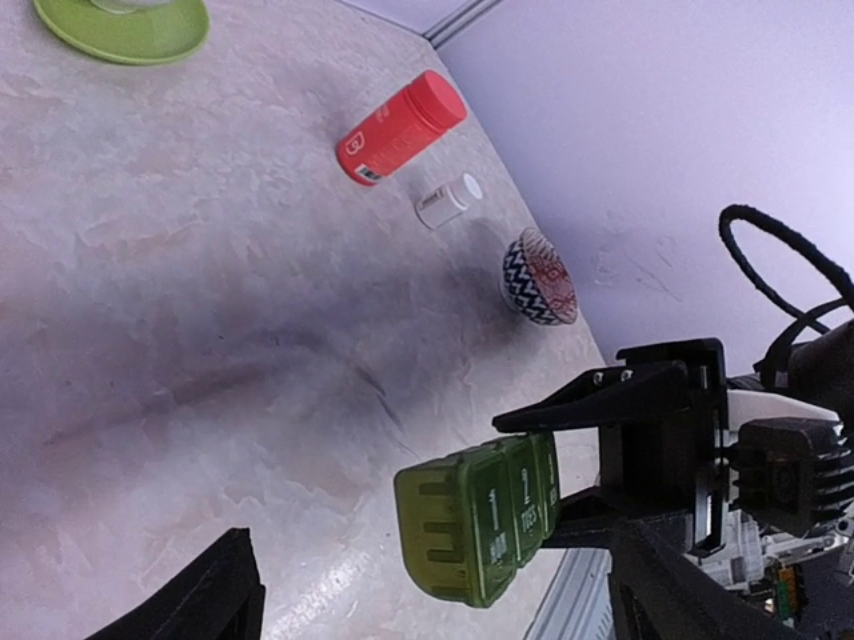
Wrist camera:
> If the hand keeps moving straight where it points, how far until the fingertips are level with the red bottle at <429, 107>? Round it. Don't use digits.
Thirty-one centimetres
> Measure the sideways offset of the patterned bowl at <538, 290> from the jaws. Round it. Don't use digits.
Right eleven centimetres
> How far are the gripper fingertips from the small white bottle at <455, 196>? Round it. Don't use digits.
Thirty-seven centimetres
